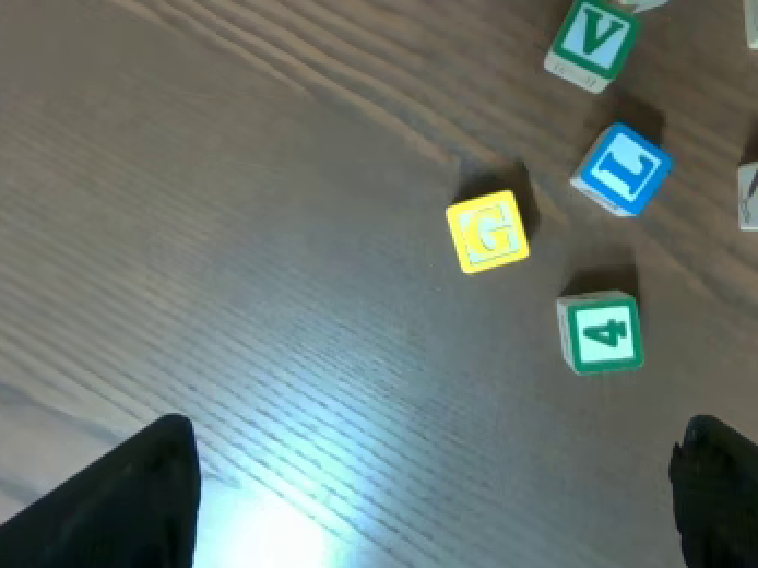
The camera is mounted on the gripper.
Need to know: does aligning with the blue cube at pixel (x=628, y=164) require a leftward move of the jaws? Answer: No
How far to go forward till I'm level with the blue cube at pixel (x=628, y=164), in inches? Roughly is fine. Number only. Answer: 8
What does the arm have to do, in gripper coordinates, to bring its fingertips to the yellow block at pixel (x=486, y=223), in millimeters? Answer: right 24 / down 69 / forward 201
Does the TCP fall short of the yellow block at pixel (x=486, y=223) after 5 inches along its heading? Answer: Yes
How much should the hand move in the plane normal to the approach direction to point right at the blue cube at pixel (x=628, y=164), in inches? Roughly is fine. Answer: right 3 / down 2
